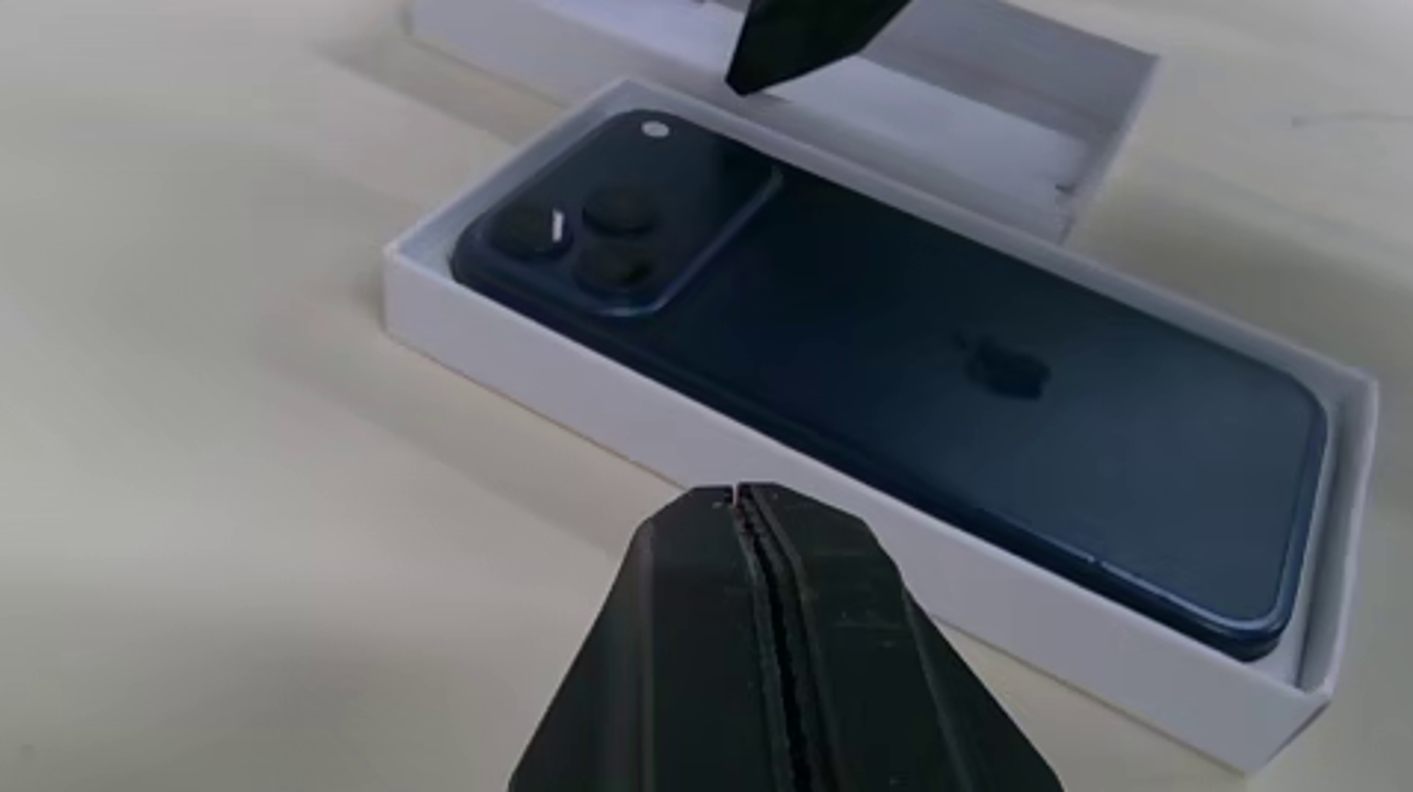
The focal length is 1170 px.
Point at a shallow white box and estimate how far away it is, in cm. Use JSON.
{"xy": [1237, 710], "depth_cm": 17.3}
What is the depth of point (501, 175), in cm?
23.1
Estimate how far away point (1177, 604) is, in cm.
17.7
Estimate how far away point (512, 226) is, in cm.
21.6
